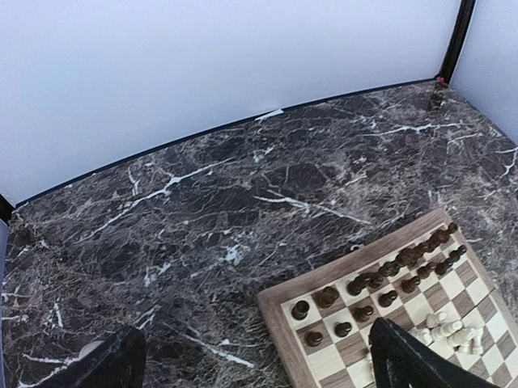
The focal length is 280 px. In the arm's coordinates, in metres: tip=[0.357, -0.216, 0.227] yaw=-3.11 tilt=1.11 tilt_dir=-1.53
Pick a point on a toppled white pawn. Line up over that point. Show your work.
Toppled white pawn: at (434, 319)
Spot straight below the gripper: (262, 372)
Gap right in the picture ≈ 0.196 m
Gap up in the picture ≈ 0.029 m
Picture right, in the arm's axes = (cos(yaw), sin(yaw)) = (cos(-3.11), sin(-3.11)) = (-1.000, -0.032)
Picture up, in the arm's axes = (-sin(yaw), cos(yaw)) = (0.032, -1.000)
Move = gap right · picture right + gap up · picture up = 0.196 · (-1.000, -0.032) + 0.029 · (0.032, -1.000) = (-0.195, -0.035) m
New position = tip + move = (0.357, -0.216) + (-0.195, -0.035) = (0.162, -0.251) m
Distance to move = √((-0.195)² + (-0.035)²) = 0.198 m
Already lined up (within 0.02 m)? 0.198 ≥ 0.02, so no
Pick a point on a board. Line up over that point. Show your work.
Board: at (464, 293)
Spot straight below the gripper: (262, 372)
Gap right in the picture ≈ 0.255 m
Gap up in the picture ≈ 0.053 m
Picture right, in the arm's axes = (cos(yaw), sin(yaw)) = (cos(-3.11), sin(-3.11)) = (-1.000, -0.032)
Picture up, in the arm's axes = (-sin(yaw), cos(yaw)) = (0.032, -1.000)
Move = gap right · picture right + gap up · picture up = 0.255 · (-1.000, -0.032) + 0.053 · (0.032, -1.000) = (-0.253, -0.061) m
New position = tip + move = (0.357, -0.216) + (-0.253, -0.061) = (0.104, -0.277) m
Distance to move = √((-0.253)² + (-0.061)²) = 0.260 m
Already lined up (within 0.02 m)? 0.260 ≥ 0.02, so no
